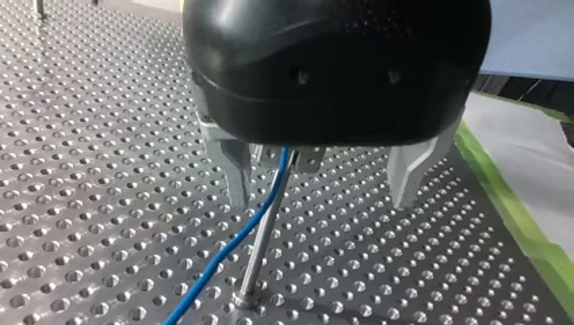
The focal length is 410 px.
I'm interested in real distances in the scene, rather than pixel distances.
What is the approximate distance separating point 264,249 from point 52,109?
265 millimetres

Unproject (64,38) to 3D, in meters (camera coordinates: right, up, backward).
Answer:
(-0.272, 0.163, -0.493)

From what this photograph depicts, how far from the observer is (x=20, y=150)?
0.312 metres

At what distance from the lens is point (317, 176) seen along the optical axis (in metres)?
0.388

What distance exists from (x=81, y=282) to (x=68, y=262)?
0.059 ft

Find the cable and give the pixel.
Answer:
(218, 256)

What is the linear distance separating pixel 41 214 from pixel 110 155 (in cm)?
8.1

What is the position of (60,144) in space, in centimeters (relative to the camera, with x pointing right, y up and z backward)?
(-18.5, 2.5, -33.1)

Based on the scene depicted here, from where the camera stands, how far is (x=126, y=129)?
0.373 meters

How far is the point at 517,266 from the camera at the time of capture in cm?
35.5

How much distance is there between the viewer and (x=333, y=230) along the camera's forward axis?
330 millimetres

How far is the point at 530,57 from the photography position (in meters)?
0.805

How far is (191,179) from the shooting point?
1.115 ft

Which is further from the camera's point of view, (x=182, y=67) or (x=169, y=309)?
(x=182, y=67)

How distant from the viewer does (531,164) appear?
0.554 metres

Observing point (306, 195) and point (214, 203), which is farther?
point (306, 195)

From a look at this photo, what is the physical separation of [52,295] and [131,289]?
0.041 m

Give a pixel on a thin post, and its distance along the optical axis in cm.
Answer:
[261,244], 22.7 cm

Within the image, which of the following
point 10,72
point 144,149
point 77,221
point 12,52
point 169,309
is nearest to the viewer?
point 169,309

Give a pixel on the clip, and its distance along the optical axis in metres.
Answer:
[302,160], 0.190 metres
